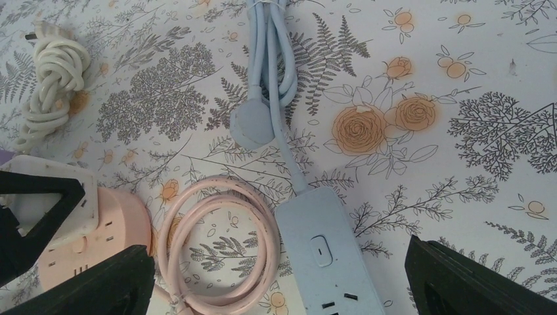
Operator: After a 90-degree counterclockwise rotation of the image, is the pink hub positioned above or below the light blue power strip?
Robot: Below
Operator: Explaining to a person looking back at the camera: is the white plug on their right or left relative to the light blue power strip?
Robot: Right
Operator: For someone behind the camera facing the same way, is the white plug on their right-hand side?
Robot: No
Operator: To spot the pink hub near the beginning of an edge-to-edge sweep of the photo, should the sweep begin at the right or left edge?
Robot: Left
